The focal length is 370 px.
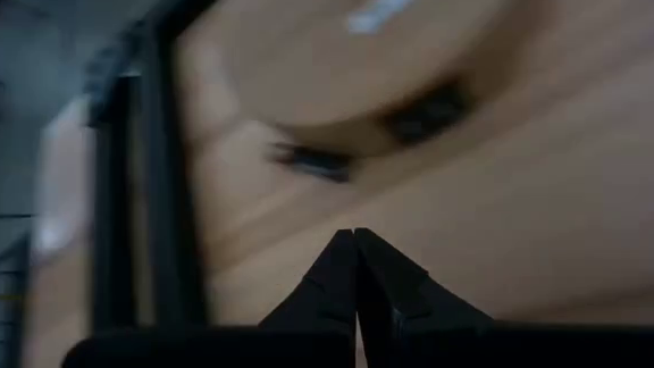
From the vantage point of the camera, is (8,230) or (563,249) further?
(8,230)

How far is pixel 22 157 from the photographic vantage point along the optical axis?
2.641m

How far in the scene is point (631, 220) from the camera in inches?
4.06

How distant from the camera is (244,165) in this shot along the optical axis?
19.1cm

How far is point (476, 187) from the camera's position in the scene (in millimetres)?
127

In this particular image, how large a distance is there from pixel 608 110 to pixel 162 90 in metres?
0.222

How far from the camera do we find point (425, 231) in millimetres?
132

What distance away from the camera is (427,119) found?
128 millimetres

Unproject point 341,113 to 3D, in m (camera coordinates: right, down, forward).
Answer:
(0.005, -0.024, 0.125)

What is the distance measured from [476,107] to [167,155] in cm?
15.9

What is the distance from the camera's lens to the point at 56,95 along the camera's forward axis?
2.628m

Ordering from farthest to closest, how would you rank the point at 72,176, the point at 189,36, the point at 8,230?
the point at 8,230 > the point at 72,176 > the point at 189,36

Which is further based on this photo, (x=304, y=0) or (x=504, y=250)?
(x=304, y=0)

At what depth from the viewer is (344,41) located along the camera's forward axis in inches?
5.19

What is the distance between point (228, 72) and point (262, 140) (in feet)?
0.125

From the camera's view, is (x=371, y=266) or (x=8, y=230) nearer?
(x=371, y=266)

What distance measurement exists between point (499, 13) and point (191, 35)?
0.700 ft

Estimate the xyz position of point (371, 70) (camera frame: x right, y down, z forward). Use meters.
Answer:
(0.015, -0.038, 0.122)

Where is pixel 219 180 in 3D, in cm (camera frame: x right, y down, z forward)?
(-5.8, -0.2, 19.8)

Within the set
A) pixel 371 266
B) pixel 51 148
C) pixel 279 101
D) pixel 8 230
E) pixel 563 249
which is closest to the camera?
pixel 371 266

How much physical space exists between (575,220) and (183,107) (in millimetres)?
215

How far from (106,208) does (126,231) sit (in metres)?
0.020

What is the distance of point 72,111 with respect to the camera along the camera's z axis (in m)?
0.336
